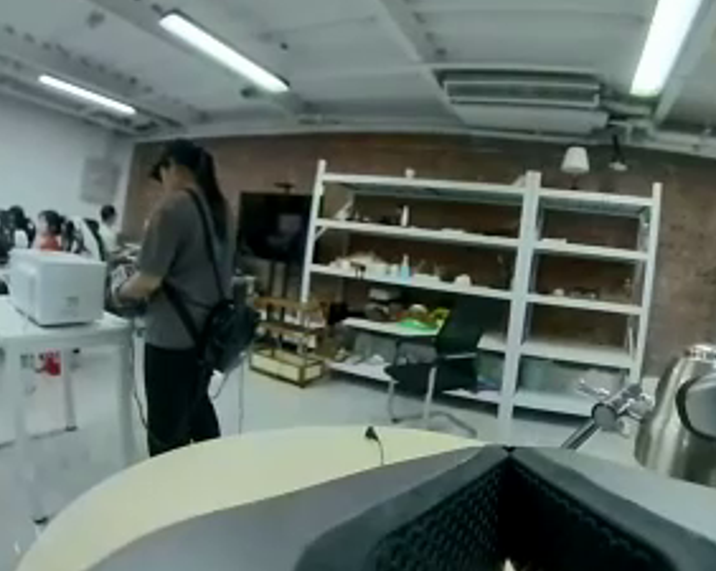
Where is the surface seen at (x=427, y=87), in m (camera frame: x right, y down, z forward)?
(0.574, -1.903, 3.400)

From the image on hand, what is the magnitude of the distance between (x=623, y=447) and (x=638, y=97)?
2846 millimetres

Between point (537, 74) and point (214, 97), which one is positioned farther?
point (214, 97)

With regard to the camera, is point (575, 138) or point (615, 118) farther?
point (575, 138)

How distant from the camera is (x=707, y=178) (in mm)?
2380

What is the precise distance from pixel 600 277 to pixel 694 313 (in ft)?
3.129

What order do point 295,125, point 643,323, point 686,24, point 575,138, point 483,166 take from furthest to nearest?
point 295,125, point 483,166, point 575,138, point 643,323, point 686,24

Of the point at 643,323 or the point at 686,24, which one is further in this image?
the point at 643,323

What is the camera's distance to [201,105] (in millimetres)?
4948

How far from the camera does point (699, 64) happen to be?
67.19 inches

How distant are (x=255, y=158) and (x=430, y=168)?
92.92 inches

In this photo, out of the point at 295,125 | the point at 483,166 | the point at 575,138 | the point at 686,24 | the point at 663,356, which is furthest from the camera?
the point at 295,125

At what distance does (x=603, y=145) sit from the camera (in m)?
2.874

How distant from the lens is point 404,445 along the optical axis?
0.884m

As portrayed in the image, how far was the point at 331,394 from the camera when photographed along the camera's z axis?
10.631 feet

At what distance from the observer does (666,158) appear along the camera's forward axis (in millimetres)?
2573

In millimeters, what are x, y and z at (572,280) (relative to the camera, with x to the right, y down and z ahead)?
(1846, -30, 2982)

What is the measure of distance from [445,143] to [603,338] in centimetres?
247.5

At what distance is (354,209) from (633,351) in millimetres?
2975

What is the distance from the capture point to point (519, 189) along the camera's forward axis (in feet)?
8.911

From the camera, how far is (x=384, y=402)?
122.97 inches

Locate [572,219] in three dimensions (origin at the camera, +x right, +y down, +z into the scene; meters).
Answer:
(1.870, -0.595, 2.995)

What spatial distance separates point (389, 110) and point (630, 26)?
266.4 centimetres
